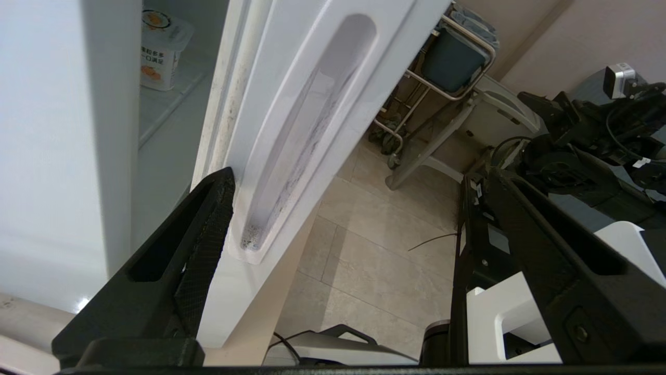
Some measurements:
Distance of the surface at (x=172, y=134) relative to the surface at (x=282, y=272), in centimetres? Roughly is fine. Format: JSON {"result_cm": 20}
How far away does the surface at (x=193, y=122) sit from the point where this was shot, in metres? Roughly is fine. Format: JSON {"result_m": 0.39}
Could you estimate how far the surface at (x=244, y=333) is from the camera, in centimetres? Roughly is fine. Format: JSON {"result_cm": 32}
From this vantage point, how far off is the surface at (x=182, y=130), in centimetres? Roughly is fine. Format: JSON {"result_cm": 38}
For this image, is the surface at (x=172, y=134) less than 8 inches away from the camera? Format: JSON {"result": false}
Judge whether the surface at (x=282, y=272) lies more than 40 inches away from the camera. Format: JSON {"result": false}
